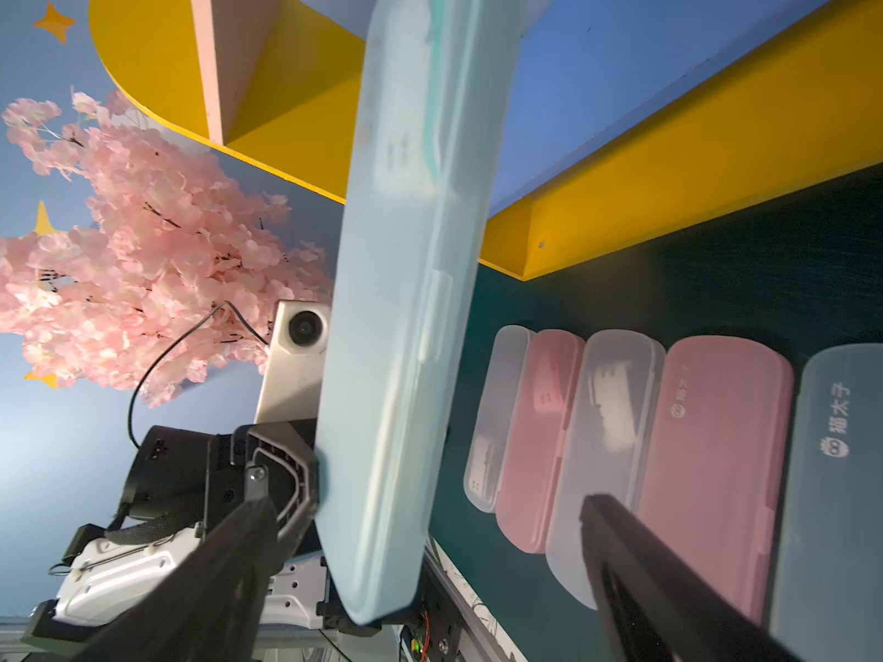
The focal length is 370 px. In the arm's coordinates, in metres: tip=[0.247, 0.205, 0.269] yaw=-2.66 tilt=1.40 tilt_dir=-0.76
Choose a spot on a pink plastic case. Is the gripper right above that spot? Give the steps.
Pink plastic case: at (541, 405)
Spot straight below the gripper: (868, 598)
Offset right in the image: about -0.169 m
Offset up in the image: about 0.179 m
Image right, in the arm's axes = (cos(yaw), sin(yaw)) = (cos(-2.66), sin(-2.66)) = (-0.886, -0.463)
Image up, in the arm's axes = (-sin(yaw), cos(yaw)) = (0.463, -0.886)
Move = offset right * image right + offset up * image up = -0.169 * (-0.886, -0.463) + 0.179 * (0.463, -0.886) = (0.233, -0.080) m
Target = tip + move = (0.247, 0.205) + (0.233, -0.080) = (0.480, 0.125) m
Distance to move = sqrt(0.233^2 + (-0.080)^2) = 0.246 m
Lined up (within 0.02 m)? 0.246 >= 0.02, so no
